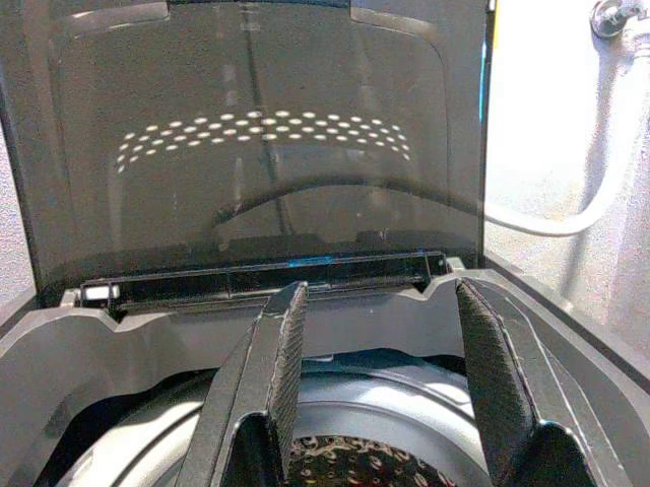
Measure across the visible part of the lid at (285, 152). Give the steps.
True span ≈ 41.4 cm
Endpoints: (9, 152), (483, 152)
Apparent span = 483 - 9 = 474 px
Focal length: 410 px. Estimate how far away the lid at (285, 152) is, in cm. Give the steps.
Depth = focal length * true span / apparent span = 410 * 41.4 / 474 = 35.8 cm
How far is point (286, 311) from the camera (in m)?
0.089
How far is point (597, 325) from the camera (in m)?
0.300
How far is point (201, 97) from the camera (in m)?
0.344
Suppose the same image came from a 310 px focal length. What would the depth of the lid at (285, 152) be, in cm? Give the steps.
Depth = focal length * true span / apparent span = 310 * 41.4 / 474 = 27.1 cm
